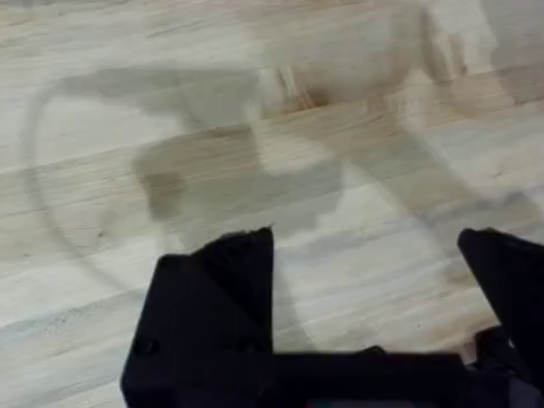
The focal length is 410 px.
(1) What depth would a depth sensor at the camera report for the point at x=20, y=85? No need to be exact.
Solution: Depth: 36 centimeters.
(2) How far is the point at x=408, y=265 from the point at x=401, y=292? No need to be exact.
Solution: 3 centimeters
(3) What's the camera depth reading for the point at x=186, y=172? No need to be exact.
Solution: Roughly 41 centimeters from the viewpoint.
